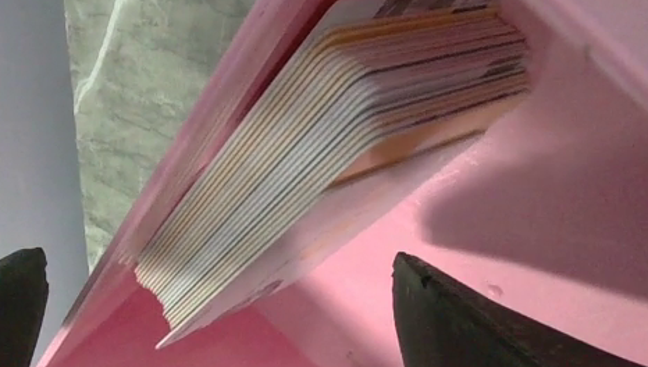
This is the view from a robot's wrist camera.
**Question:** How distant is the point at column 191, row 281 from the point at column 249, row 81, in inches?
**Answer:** 2.3

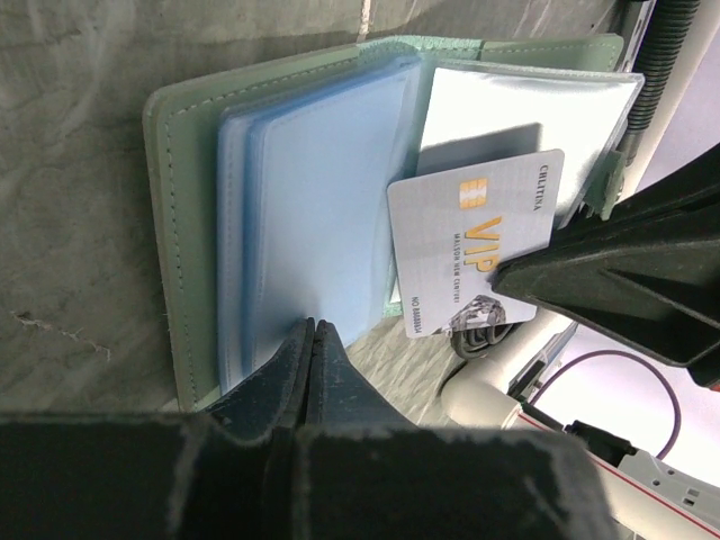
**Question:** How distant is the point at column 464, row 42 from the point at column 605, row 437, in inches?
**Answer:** 20.8

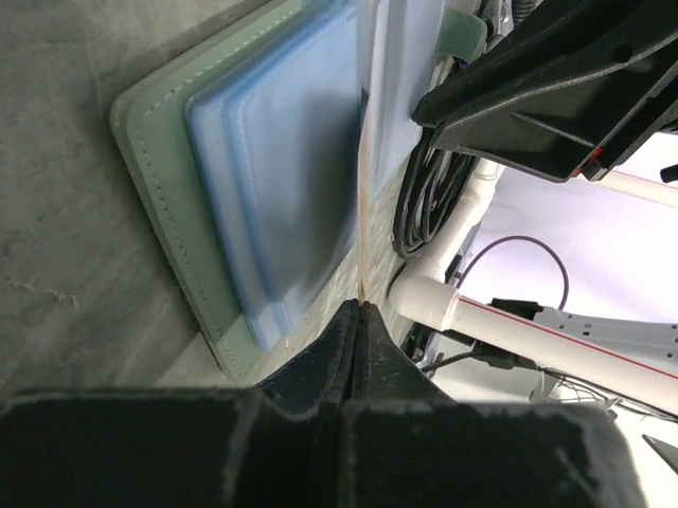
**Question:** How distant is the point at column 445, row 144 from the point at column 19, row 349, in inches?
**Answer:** 6.6

